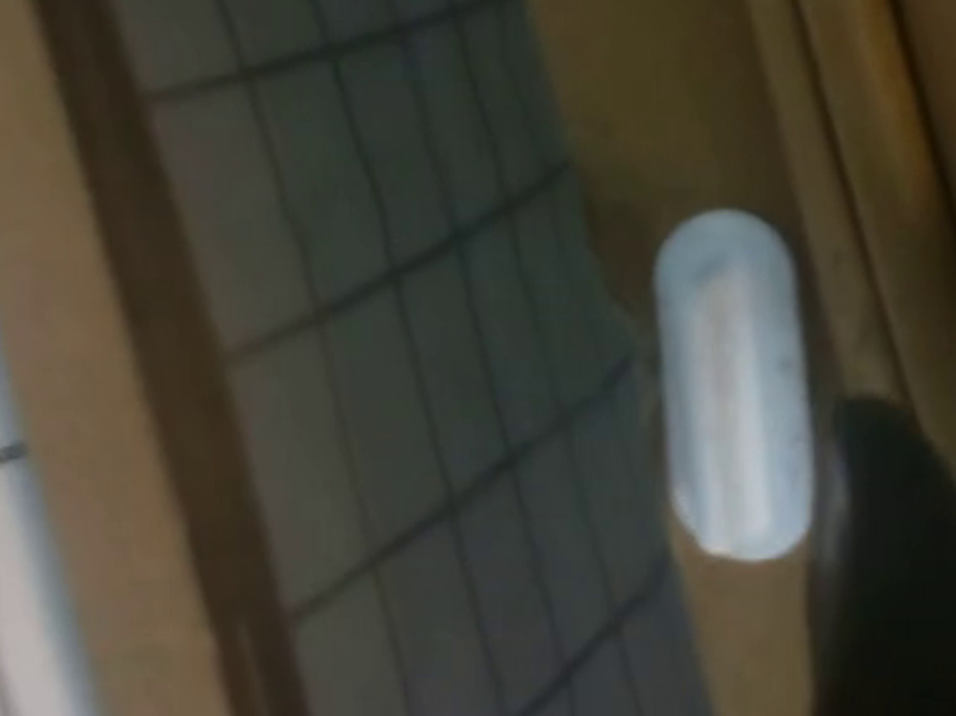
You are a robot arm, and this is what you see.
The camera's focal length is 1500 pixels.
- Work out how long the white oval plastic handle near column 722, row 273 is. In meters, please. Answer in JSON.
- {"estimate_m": 0.040}
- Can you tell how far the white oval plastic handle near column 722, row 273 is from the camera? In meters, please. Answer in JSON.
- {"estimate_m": 0.170}
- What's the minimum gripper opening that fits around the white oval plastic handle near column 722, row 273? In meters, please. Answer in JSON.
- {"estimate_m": 0.016}
